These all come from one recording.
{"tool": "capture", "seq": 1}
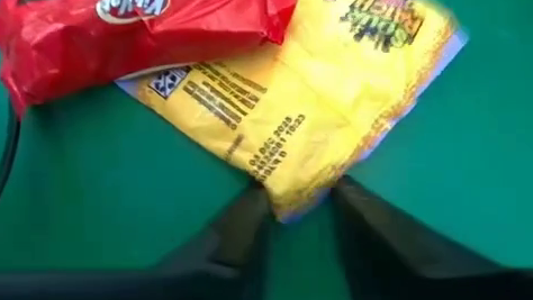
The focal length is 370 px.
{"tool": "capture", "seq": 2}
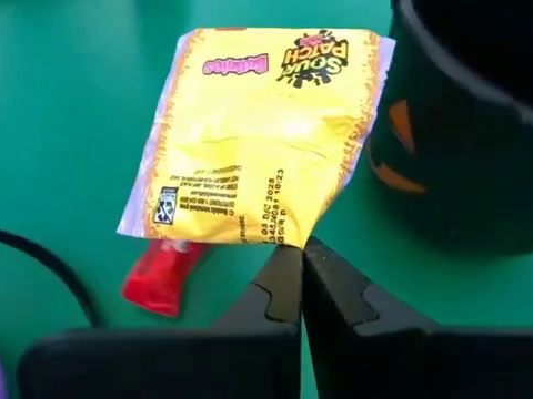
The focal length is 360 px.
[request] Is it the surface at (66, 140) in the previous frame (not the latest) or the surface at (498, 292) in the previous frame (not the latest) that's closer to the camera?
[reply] surface at (498, 292) in the previous frame (not the latest)
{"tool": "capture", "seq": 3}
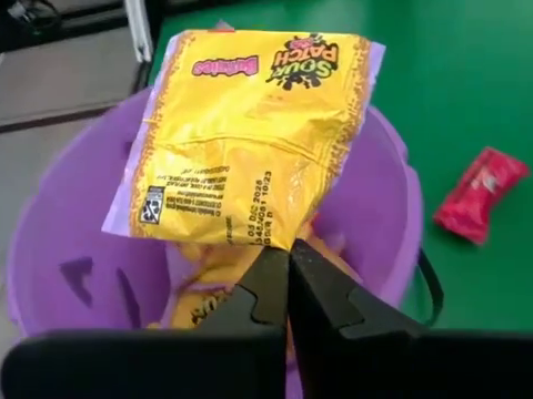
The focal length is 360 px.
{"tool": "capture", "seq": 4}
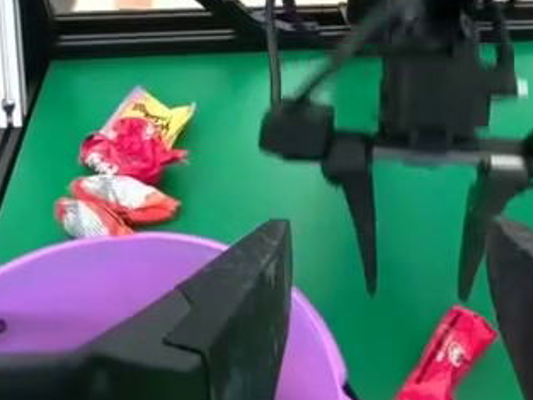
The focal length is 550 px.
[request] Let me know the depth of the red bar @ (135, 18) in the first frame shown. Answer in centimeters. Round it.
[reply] 8
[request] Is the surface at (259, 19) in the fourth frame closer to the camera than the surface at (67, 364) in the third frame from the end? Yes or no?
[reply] no
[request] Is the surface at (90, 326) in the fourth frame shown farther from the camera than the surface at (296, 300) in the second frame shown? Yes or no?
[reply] yes
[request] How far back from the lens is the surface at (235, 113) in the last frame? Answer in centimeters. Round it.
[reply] 53
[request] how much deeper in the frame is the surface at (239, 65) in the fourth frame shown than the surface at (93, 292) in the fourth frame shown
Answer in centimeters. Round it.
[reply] 33
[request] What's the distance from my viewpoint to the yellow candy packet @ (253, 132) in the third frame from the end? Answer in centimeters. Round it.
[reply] 11
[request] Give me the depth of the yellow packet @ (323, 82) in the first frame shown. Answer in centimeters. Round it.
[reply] 10
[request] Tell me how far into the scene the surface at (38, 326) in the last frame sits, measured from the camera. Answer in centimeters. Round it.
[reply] 26
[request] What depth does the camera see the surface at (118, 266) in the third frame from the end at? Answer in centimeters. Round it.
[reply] 24
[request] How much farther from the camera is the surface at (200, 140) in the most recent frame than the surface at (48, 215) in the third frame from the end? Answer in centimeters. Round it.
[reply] 26
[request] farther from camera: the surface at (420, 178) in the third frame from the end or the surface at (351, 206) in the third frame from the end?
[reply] surface at (351, 206) in the third frame from the end
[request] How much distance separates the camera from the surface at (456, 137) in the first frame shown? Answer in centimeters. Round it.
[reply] 10
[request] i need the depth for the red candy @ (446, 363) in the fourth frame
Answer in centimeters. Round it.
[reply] 33
